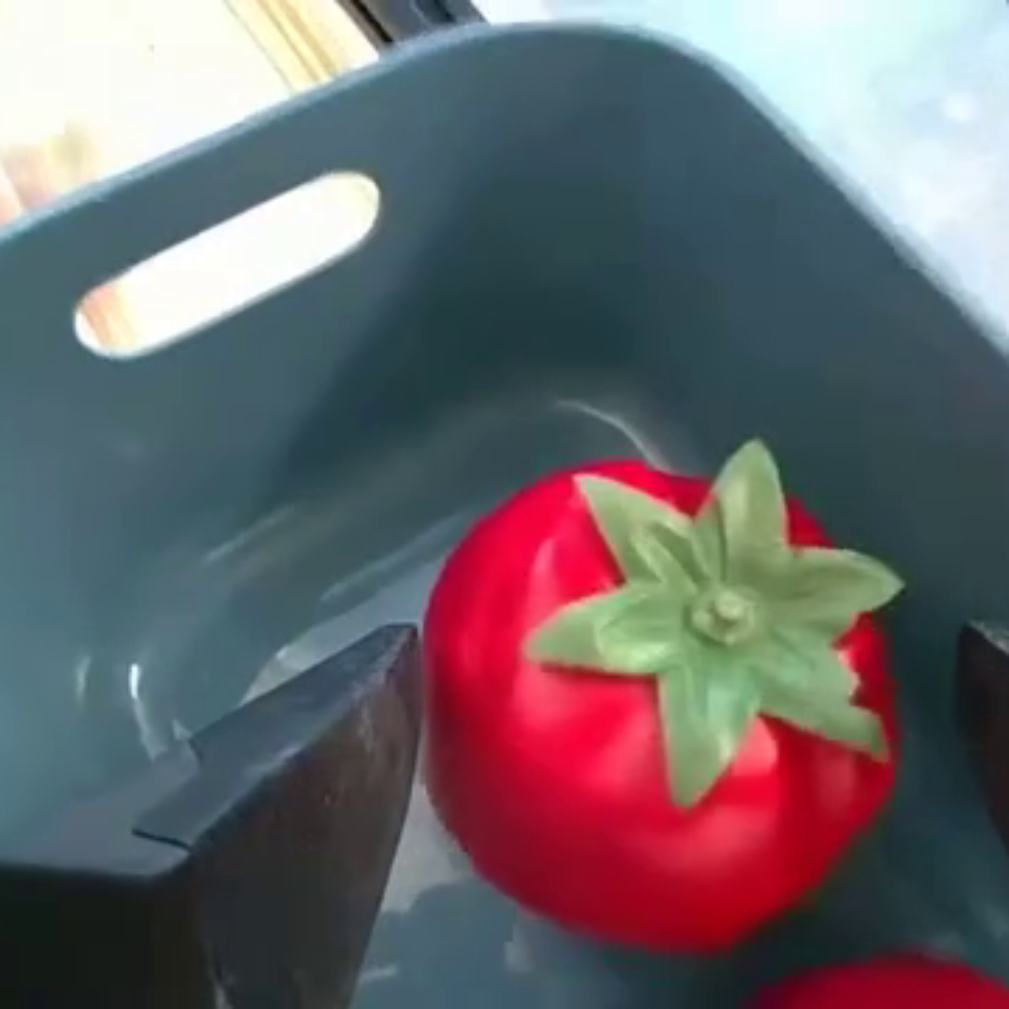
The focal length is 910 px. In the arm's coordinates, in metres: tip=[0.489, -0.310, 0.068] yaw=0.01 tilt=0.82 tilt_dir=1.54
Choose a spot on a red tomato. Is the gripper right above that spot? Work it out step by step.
Red tomato: pixel (660, 699)
Going straight down, the gripper lands at: (705, 660)
Offset right in the image ≈ -0.005 m
Offset up in the image ≈ -0.004 m
Image right, in the arm's axes = (cos(yaw), sin(yaw)) = (cos(0.01), sin(0.01)) = (1.000, 0.010)
Image up, in the arm's axes = (-sin(yaw), cos(yaw)) = (-0.010, 1.000)
Move = offset right × image right + offset up × image up = -0.005 × (1.000, 0.010) + (-0.004) × (-0.010, 1.000) = (-0.005, -0.004) m
Target = tip + move = (0.489, -0.310) + (-0.005, -0.004) = (0.484, -0.314) m
Length of the move = √((-0.005)² + (-0.004)²) = 0.006 m
Lined up (within 0.02 m)? 0.006 < 0.02, so yes
